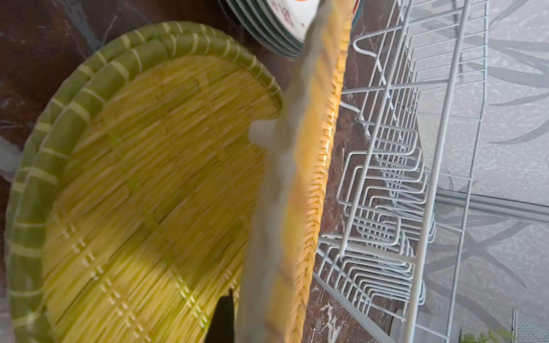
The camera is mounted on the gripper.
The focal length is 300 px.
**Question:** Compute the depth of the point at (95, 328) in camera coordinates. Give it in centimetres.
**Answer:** 12.1 cm

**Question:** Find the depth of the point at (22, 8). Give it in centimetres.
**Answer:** 10.2 cm

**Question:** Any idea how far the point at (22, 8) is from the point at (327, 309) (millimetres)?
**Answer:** 399 mm

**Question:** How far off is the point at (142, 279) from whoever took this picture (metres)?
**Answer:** 0.145 m

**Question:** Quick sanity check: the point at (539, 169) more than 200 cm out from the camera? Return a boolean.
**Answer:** false

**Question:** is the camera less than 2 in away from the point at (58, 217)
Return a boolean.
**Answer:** false

